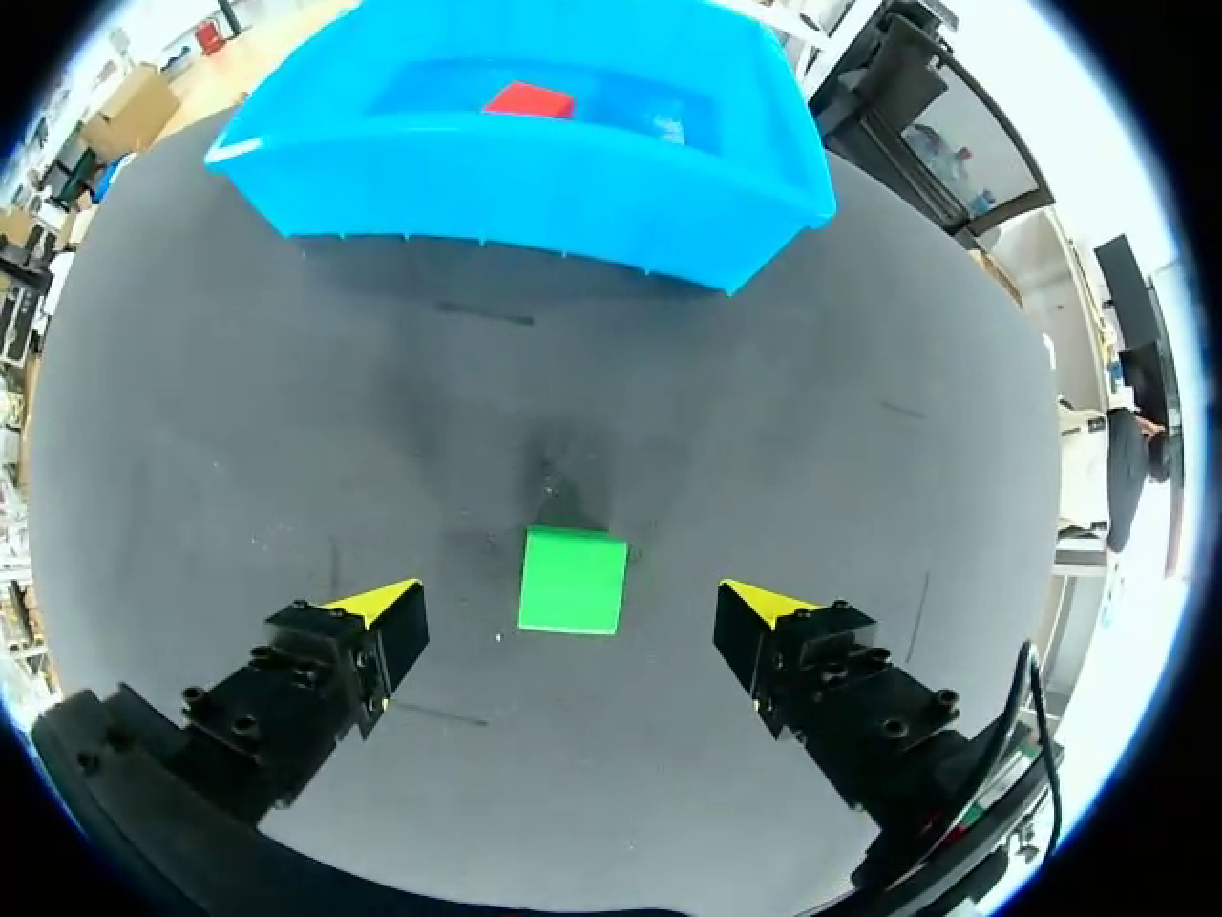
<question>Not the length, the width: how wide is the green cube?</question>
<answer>0.028 m</answer>
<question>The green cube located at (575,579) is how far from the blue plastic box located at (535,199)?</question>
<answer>0.120 m</answer>
